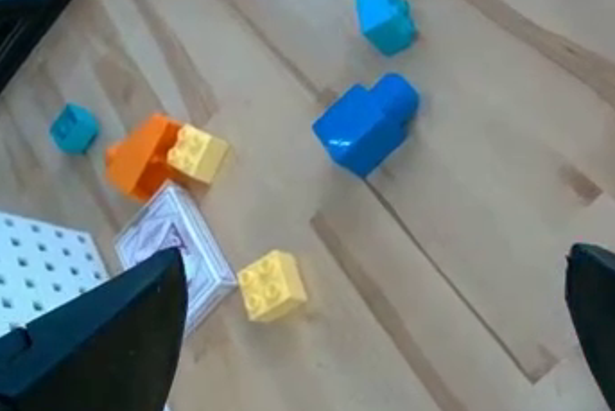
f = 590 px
Input: If the arm picks up objects in order from the right of the image to the left, which does it grab first, the blue block at x=388, y=31 or the orange block at x=137, y=174? Return JSON.
Output: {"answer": "the blue block"}
Input: If the orange block at x=137, y=174 is nudged a bit to the left in the camera view, does the horizontal gap between it and the blue block at x=388, y=31 shrink? Return JSON.
Output: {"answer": "no"}
